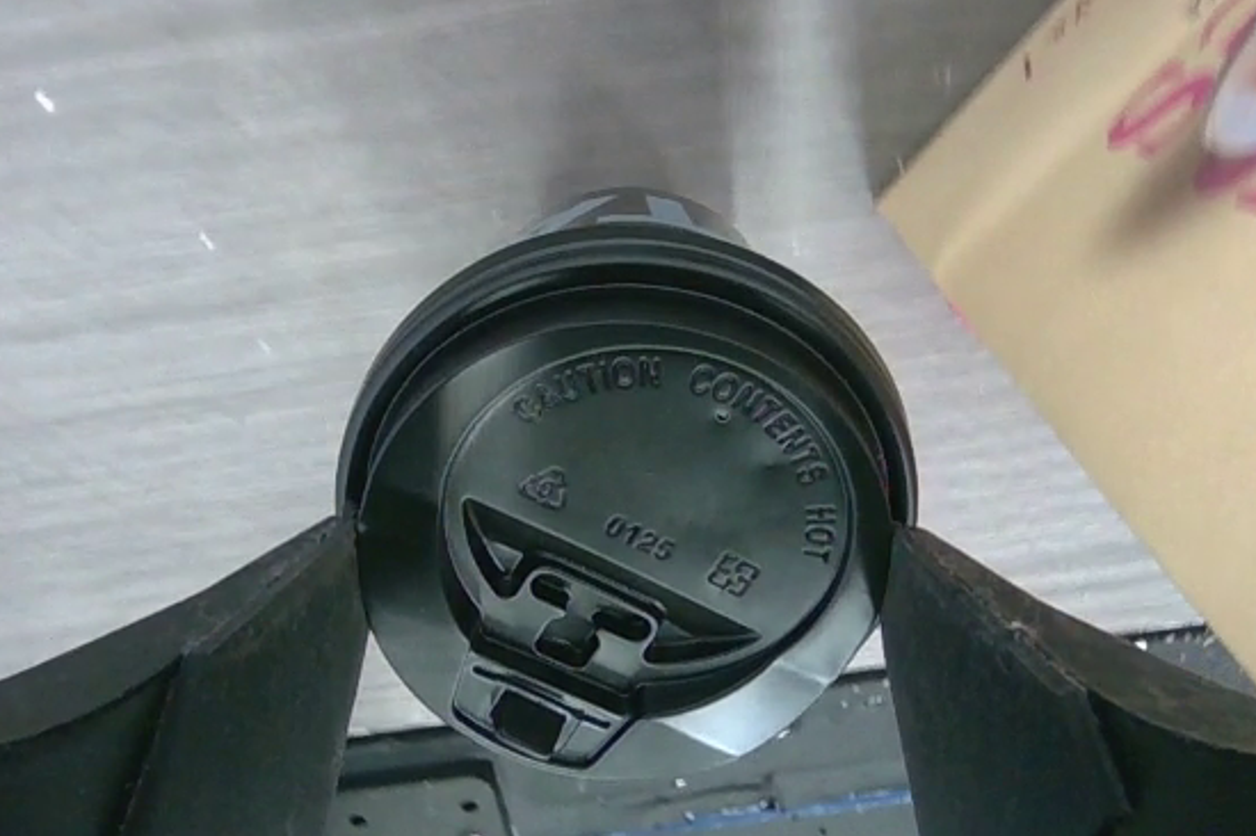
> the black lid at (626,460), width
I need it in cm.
I'd estimate 7.7 cm.
